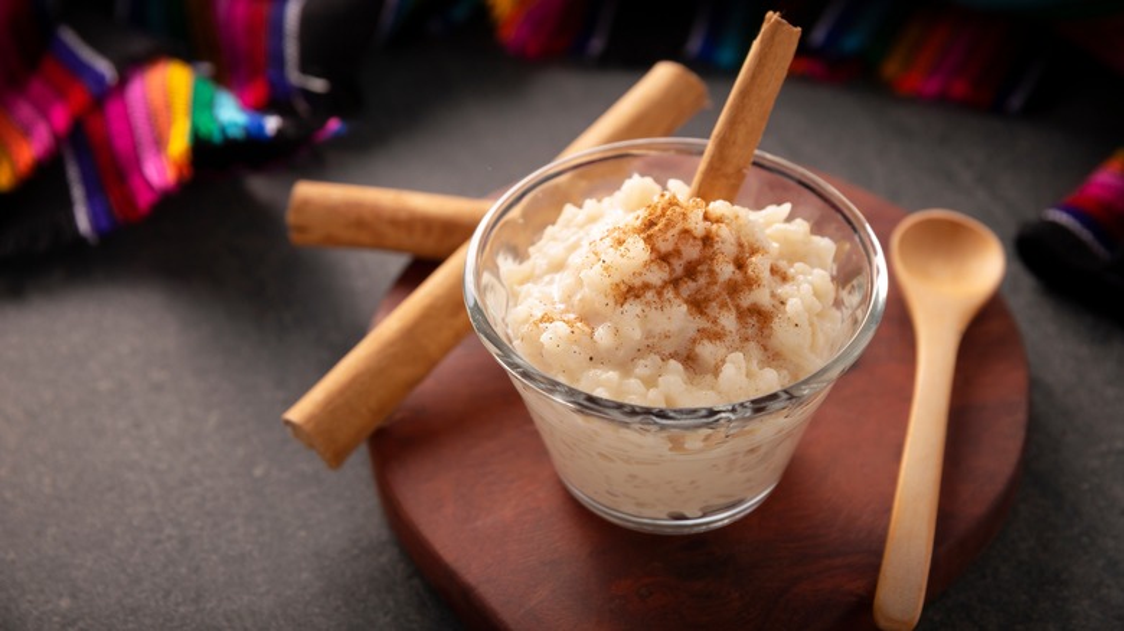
How wide is the glass bowl at (x=652, y=438), for grasping purposes? [meters] Return JSON.
Answer: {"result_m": 0.096}
The glass bowl rim at (x=653, y=411): how long? [meters] Return JSON.
Answer: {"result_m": 0.097}
